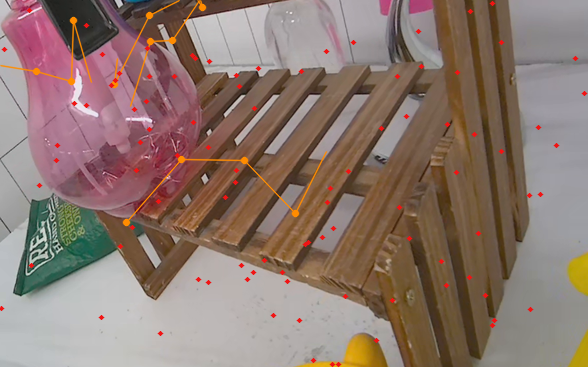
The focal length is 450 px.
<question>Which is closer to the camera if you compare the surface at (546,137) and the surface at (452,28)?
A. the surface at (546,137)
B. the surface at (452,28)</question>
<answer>B</answer>
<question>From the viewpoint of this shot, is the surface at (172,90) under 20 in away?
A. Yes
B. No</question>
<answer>A</answer>
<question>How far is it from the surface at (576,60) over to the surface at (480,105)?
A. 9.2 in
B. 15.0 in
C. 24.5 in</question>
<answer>B</answer>
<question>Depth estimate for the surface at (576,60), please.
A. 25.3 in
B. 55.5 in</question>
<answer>A</answer>
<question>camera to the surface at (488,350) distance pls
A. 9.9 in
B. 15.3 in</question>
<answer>B</answer>
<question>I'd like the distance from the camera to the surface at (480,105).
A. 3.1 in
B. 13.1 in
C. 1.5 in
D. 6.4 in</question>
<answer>B</answer>
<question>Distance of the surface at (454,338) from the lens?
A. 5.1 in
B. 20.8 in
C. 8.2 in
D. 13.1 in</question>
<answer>D</answer>
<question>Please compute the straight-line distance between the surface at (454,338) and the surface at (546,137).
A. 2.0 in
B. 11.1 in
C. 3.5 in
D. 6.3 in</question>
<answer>B</answer>
